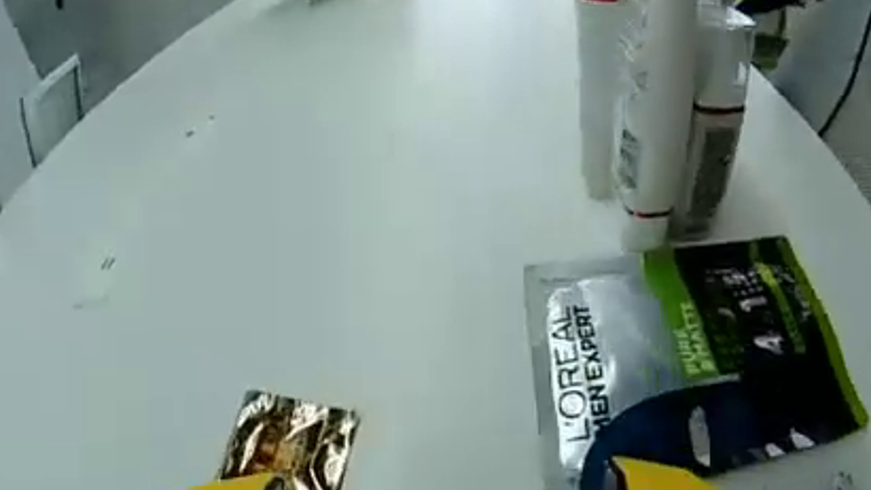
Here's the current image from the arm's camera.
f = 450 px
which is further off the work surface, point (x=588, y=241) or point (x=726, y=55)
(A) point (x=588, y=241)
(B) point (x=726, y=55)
B

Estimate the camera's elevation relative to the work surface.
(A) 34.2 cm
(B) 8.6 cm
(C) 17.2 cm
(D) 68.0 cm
C

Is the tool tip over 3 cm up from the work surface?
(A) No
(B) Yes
B

